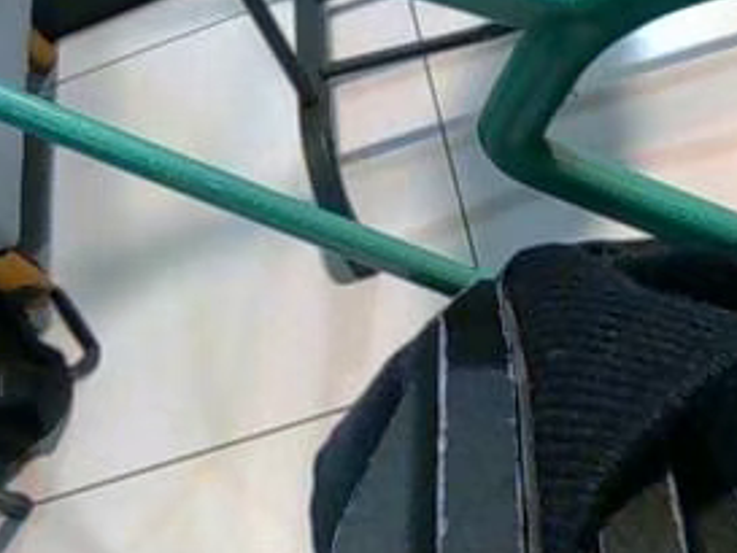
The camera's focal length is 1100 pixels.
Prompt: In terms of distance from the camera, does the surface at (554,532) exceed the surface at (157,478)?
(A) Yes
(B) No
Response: (B)

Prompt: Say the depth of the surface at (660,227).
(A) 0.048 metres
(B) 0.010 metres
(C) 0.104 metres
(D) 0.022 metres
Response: (C)

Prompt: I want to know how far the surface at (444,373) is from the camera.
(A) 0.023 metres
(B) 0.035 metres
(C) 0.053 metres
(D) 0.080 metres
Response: (D)

